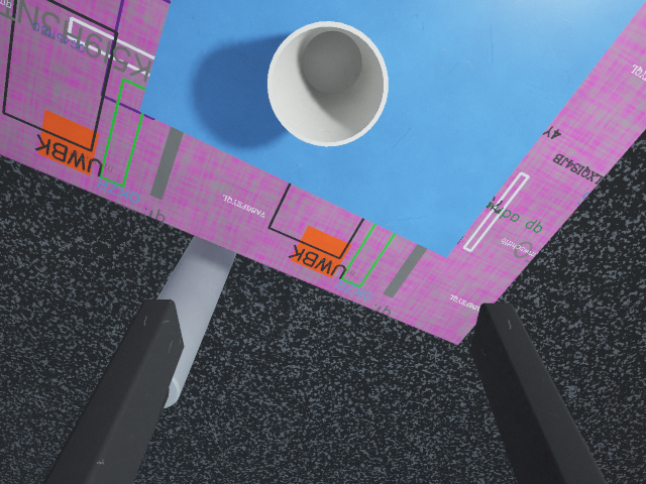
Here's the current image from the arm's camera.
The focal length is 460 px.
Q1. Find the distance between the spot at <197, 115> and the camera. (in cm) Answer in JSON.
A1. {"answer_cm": 43.0}

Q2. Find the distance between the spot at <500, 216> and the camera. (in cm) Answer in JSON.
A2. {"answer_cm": 46.8}

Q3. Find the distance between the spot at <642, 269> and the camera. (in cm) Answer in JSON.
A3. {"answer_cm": 140.8}

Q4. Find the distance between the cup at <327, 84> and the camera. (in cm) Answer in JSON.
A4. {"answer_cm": 40.6}

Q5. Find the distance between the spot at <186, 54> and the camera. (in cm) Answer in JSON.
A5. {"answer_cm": 40.3}

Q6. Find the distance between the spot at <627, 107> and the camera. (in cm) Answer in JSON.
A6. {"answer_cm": 40.8}

